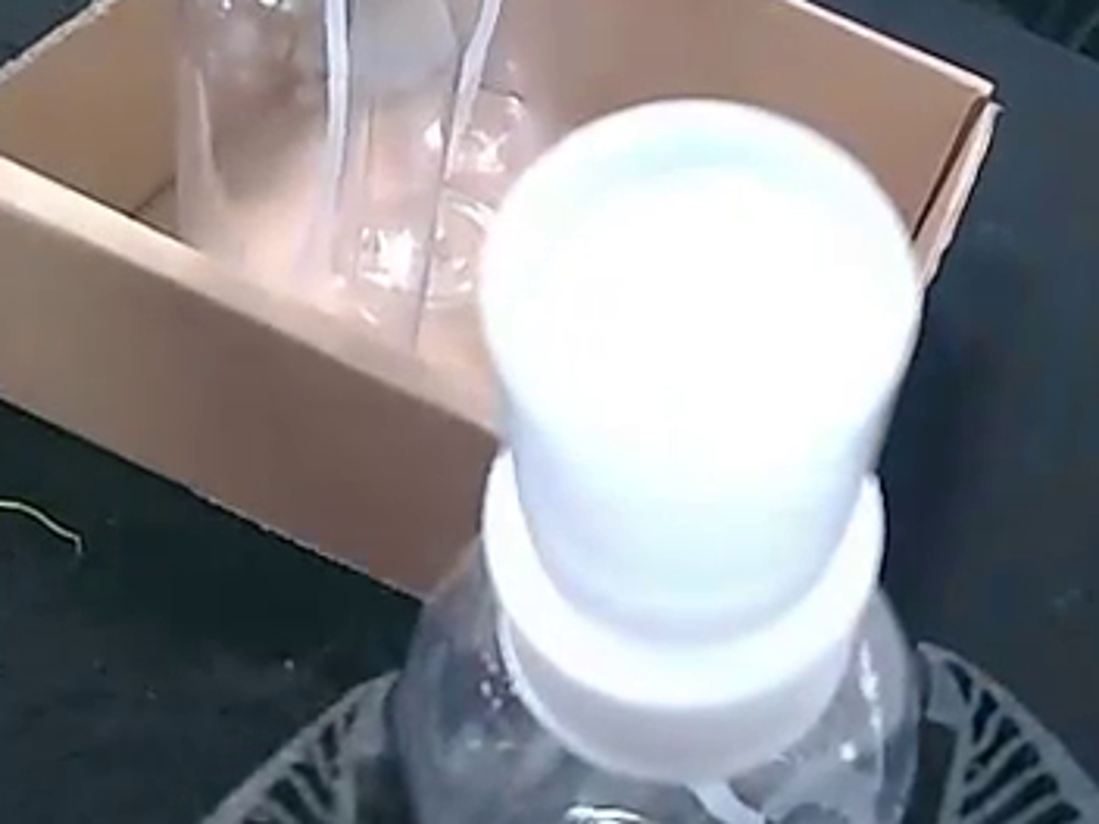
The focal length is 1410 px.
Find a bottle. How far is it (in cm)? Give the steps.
Location: (320, 54)
Edges: (181, 23), (458, 37)
Size in pixels = √((458 - 181)² + (37 - 23)²) = 277 px
Real size ≈ 4.0 cm
Depth = focal length × real size / size in pixels = 1410 × 4.0 / 277 = 20.4 cm
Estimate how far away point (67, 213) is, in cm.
21.5
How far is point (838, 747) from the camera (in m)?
0.108
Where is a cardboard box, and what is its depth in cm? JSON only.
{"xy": [348, 444], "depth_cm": 22.4}
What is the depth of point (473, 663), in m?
0.111
